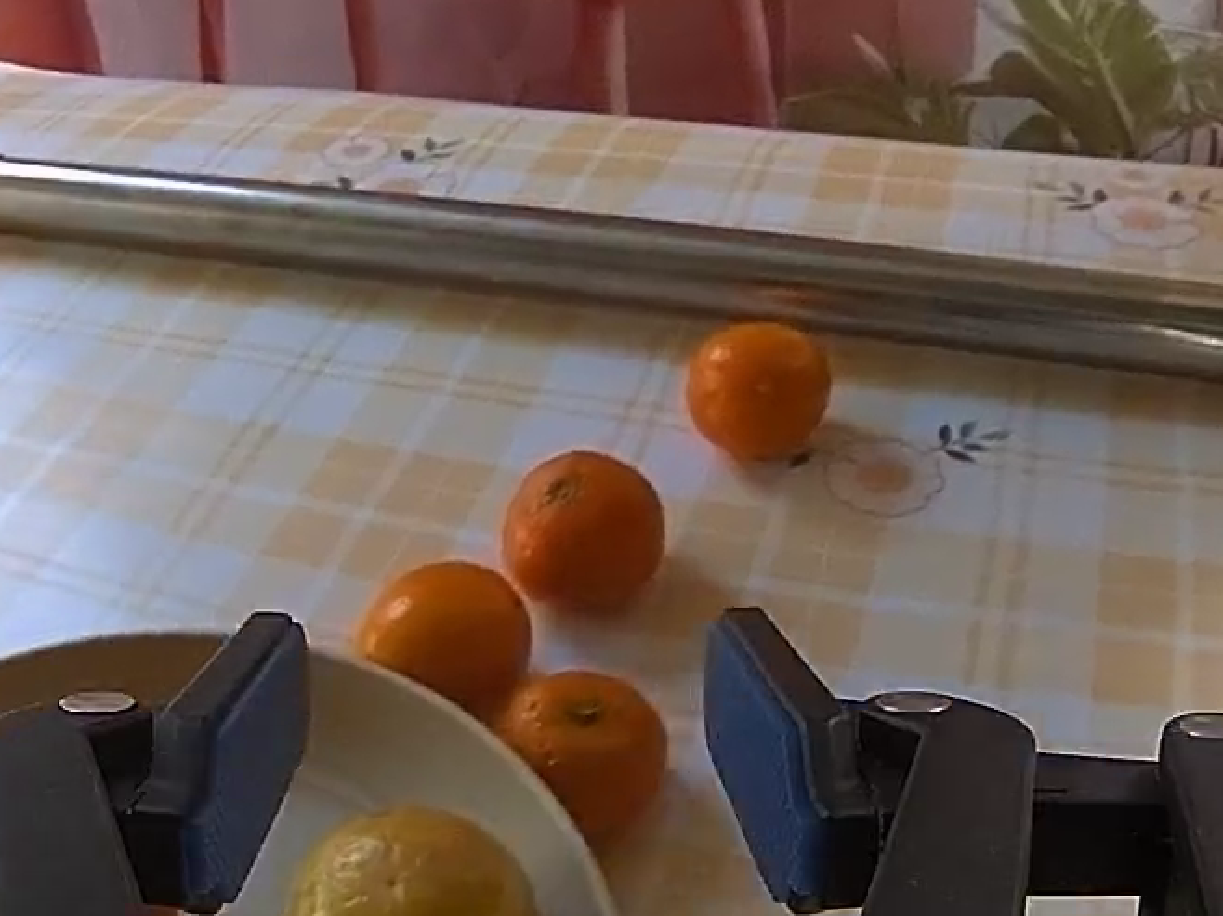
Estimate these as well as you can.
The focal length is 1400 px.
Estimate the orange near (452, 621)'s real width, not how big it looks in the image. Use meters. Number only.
0.035
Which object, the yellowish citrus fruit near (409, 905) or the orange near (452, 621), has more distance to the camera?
orange
